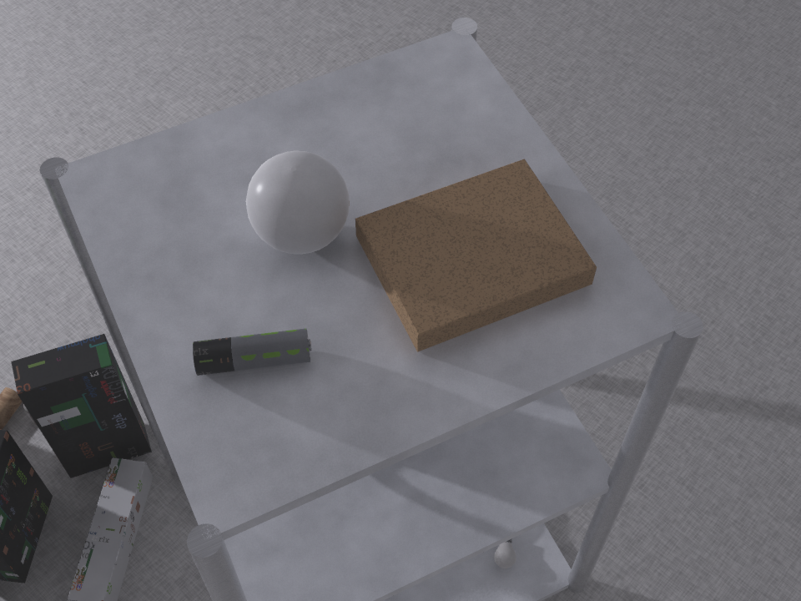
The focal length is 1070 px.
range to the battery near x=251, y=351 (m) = 0.648
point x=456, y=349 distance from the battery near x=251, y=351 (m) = 0.128
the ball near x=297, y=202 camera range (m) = 0.660
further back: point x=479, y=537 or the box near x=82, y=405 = box near x=82, y=405
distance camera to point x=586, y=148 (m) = 1.432
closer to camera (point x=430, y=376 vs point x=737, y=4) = point x=430, y=376
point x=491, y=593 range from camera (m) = 1.091
